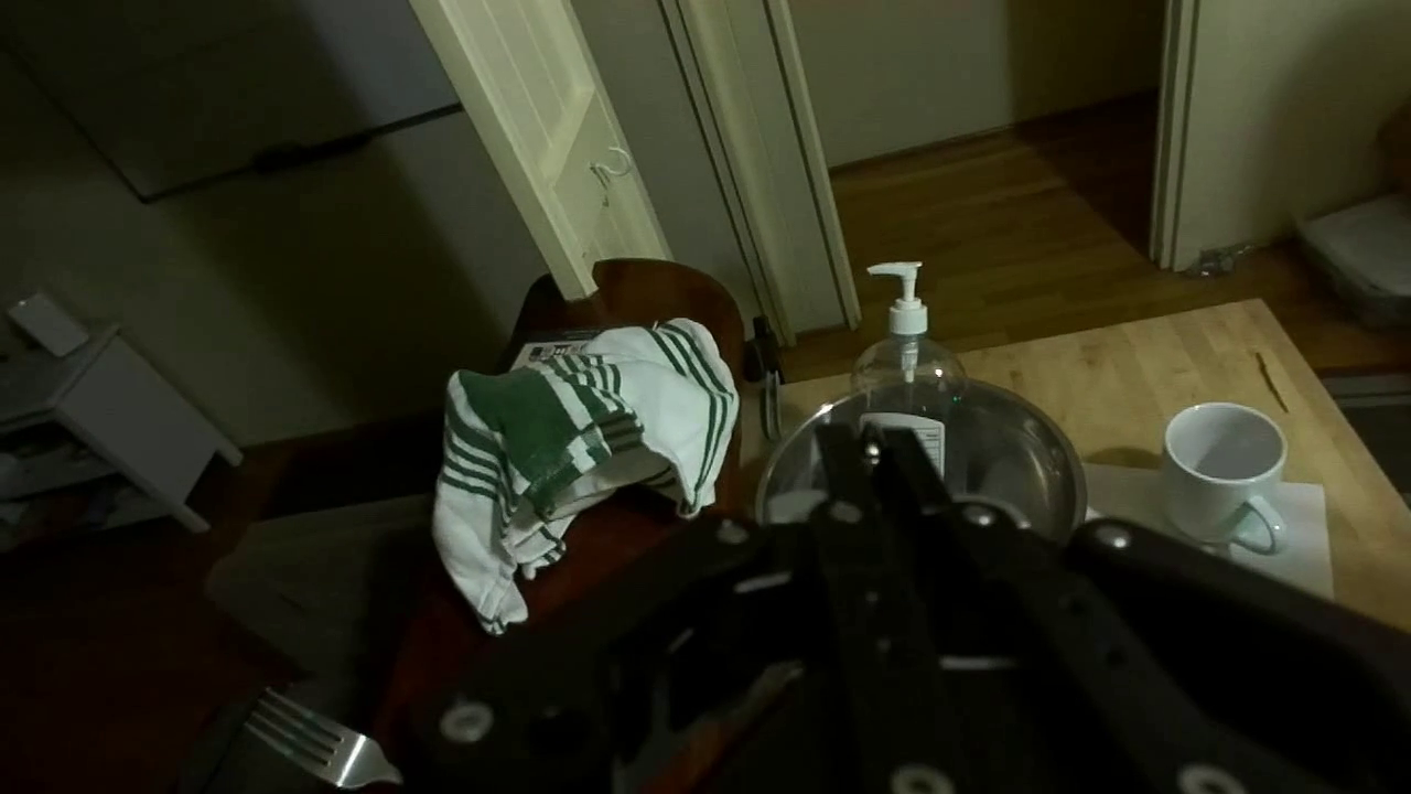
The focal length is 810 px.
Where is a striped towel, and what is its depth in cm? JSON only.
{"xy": [661, 408], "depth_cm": 62.4}
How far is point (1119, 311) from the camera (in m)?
2.120
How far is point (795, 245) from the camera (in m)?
2.310
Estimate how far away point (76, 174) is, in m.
2.181
